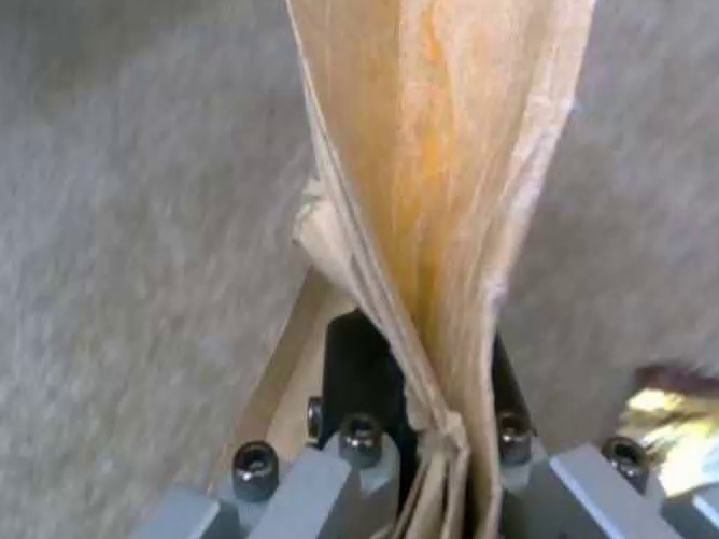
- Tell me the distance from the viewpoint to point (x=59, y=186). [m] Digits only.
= 0.252
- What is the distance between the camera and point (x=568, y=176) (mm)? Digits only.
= 219
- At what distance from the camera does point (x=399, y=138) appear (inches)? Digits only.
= 5.5
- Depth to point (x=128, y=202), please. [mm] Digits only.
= 242
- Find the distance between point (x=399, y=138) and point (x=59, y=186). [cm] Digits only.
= 19.2
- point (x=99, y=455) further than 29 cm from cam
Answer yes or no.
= no
